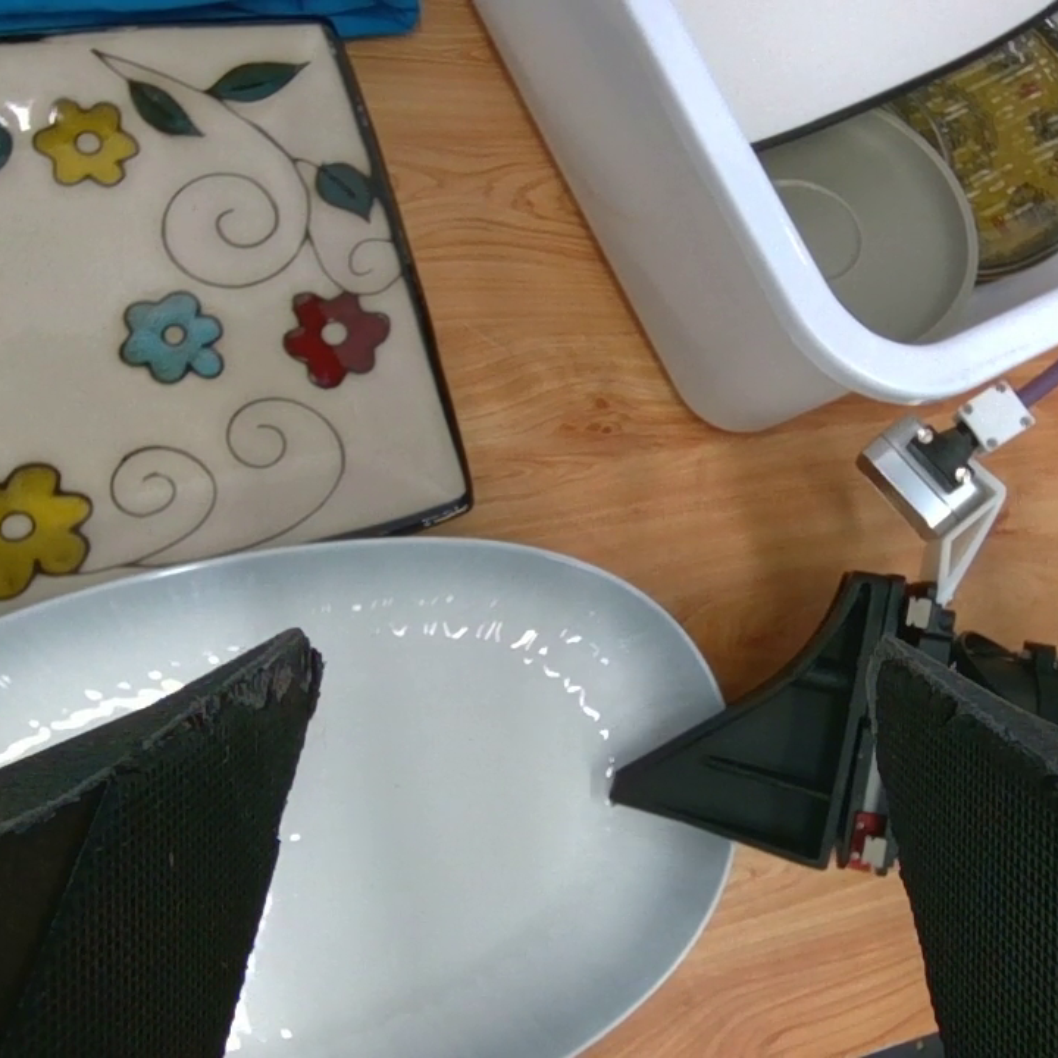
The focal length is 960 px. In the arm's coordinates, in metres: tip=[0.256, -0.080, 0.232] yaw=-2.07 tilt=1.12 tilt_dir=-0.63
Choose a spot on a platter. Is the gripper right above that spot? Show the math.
Platter: at (413, 794)
Spot straight below the gripper: (442, 718)
Error right in the picture: about -0.008 m
Error up in the picture: about -0.028 m
Picture right, in the arm's axes = (cos(yaw), sin(yaw)) = (cos(-2.07), sin(-2.07)) = (-0.479, -0.878)
Picture up, in the arm's axes = (-sin(yaw), cos(yaw)) = (0.878, -0.479)
Move = error right * picture right + error up * picture up = -0.008 * (-0.479, -0.878) + (-0.028) * (0.878, -0.479) = (-0.021, 0.020) m
Target = tip + move = (0.256, -0.080) + (-0.021, 0.020) = (0.235, -0.060) m
Distance to move = sqrt((-0.021)^2 + 0.020^2) = 0.029 m
Lined up (within 0.02 m)? 0.029 >= 0.02, so no
